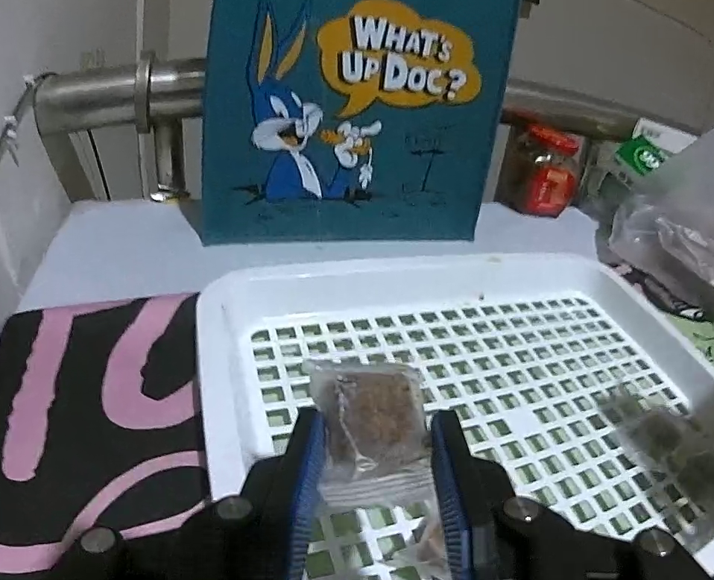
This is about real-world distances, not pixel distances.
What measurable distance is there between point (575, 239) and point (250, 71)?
382 millimetres

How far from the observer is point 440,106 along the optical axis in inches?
14.68

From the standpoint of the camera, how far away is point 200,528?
0.236ft

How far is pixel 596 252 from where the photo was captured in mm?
456

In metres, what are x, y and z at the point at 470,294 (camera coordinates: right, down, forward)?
(0.081, 0.003, 0.320)

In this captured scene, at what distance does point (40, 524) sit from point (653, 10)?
2.460 m

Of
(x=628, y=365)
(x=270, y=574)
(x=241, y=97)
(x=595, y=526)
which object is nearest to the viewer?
(x=270, y=574)

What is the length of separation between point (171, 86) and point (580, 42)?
1.799 m

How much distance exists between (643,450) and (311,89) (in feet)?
1.132

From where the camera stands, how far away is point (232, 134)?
33.6cm

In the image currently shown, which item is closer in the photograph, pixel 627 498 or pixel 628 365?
pixel 627 498

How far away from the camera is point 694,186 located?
1.216ft

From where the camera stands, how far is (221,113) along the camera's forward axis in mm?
323

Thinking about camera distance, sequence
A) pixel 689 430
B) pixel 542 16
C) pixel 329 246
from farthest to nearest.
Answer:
pixel 542 16 > pixel 329 246 > pixel 689 430

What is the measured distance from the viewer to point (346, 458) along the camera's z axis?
0.113 m

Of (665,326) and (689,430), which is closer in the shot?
(689,430)

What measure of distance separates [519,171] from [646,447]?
1.218 ft

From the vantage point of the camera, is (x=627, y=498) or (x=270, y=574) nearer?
(x=270, y=574)

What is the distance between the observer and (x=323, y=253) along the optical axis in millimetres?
385

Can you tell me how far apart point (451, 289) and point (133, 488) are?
23.5cm

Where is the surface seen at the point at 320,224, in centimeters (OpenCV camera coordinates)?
(-3.2, -5.7, 39.7)

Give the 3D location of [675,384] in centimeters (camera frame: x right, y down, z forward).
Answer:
(22.7, 6.6, 26.5)

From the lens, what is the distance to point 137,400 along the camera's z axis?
0.731 feet
